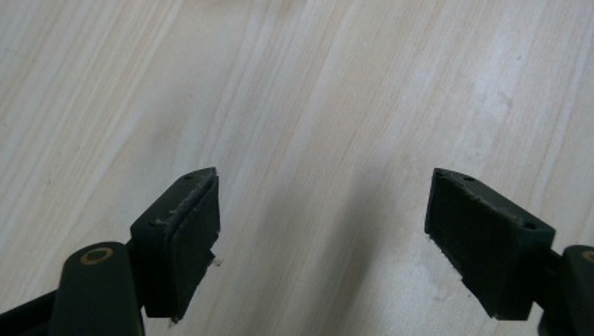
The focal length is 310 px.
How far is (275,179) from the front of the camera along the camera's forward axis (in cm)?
13.5

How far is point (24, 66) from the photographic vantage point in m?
0.147

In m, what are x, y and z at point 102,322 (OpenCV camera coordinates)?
(-0.031, 0.025, 0.048)

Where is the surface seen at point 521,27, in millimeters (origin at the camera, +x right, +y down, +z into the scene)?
(101, -63, 135)

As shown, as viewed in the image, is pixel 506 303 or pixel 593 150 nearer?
pixel 506 303

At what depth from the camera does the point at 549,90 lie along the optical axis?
0.433 ft

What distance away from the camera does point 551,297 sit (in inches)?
2.48

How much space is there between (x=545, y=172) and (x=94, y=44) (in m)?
0.214

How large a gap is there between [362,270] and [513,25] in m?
0.128

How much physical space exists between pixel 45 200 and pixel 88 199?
0.021 m

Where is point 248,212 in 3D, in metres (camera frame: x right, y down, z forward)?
(-0.021, 0.019, 0.134)

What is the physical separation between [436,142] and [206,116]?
103mm

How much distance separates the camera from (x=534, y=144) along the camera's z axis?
130 mm

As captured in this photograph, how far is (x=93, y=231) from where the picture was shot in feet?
0.451

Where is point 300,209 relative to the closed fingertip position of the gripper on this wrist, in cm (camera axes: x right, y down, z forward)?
(-0.8, 1.1, 2.0)

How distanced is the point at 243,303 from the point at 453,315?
0.292 ft

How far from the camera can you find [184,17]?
14.4 centimetres

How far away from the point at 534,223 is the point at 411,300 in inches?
2.97

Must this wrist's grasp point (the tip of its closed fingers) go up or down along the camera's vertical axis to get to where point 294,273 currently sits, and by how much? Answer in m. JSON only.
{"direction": "down", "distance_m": 0.038}

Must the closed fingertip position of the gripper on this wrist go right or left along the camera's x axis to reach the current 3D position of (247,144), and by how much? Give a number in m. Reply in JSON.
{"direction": "left", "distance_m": 0.032}

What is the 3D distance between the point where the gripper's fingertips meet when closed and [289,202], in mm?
25

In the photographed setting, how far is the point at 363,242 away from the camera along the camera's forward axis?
0.429 feet

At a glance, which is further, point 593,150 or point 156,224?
point 593,150

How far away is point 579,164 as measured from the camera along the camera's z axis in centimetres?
12.9

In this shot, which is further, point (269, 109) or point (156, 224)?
point (269, 109)
